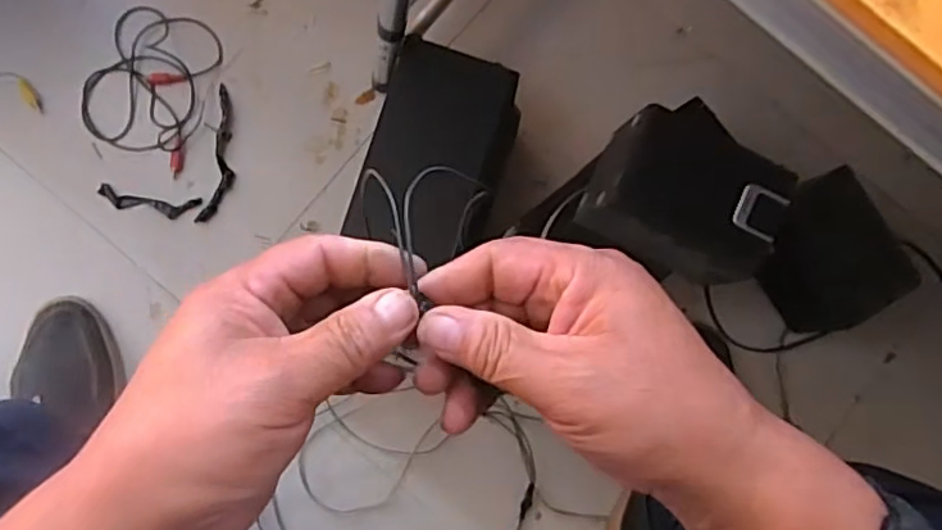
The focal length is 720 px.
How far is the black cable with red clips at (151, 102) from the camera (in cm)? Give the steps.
Edge pixels: (189, 16), (121, 152)
Physical span ≈ 16.1 cm
Span in the image = √((189 - 121)² + (152 - 16)²) = 152 px
Distance from the camera = focal length × physical span / span in the image = 720 × 16.1 / 152 = 76.3 cm
